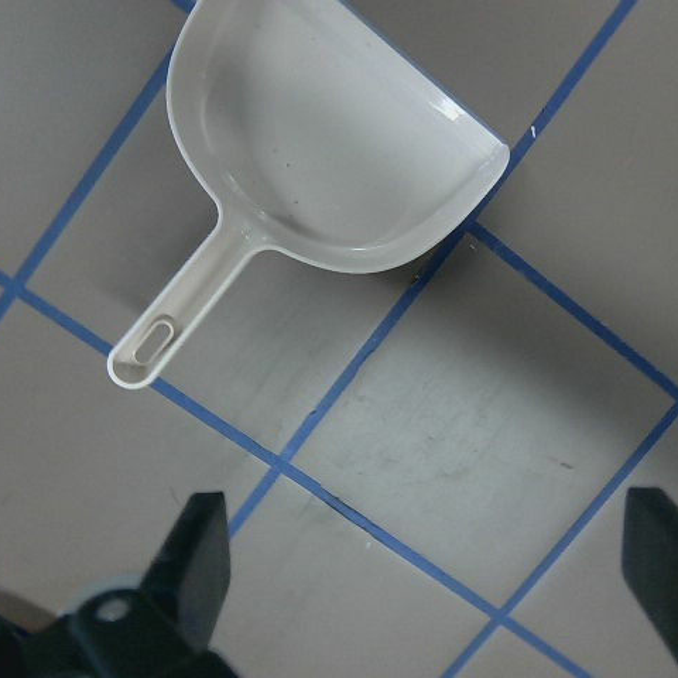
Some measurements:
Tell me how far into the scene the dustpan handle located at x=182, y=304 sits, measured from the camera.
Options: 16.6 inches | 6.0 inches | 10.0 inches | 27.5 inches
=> 16.6 inches
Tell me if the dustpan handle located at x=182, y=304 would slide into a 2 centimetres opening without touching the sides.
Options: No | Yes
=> No
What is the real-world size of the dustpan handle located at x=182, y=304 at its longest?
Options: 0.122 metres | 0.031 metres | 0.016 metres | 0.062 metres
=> 0.122 metres
